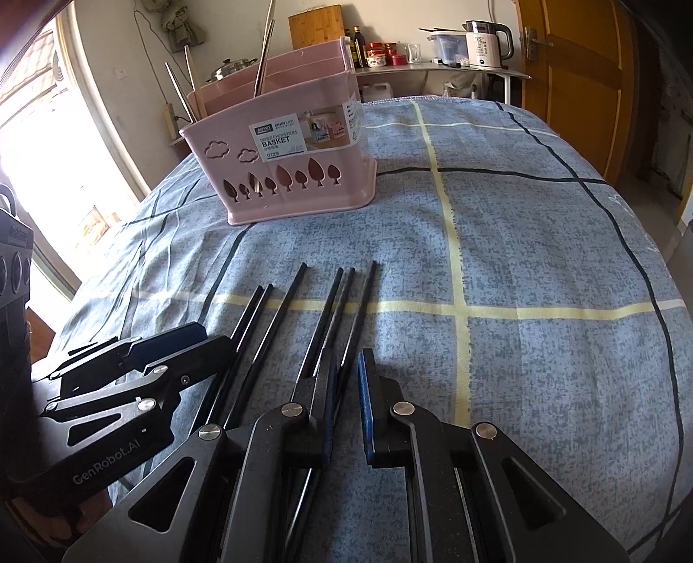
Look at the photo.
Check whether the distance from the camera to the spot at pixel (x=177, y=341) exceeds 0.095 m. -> Yes
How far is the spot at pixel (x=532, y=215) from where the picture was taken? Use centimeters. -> The spot at pixel (x=532, y=215) sits about 16.1 cm away.
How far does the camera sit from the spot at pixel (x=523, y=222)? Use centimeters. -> Roughly 15.8 cm.
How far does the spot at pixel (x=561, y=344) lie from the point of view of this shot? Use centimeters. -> I'd say 10.3 cm.
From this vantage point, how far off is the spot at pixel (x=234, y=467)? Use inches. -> 2.4 in.
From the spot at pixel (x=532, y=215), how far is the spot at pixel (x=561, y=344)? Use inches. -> roughly 4.2 in
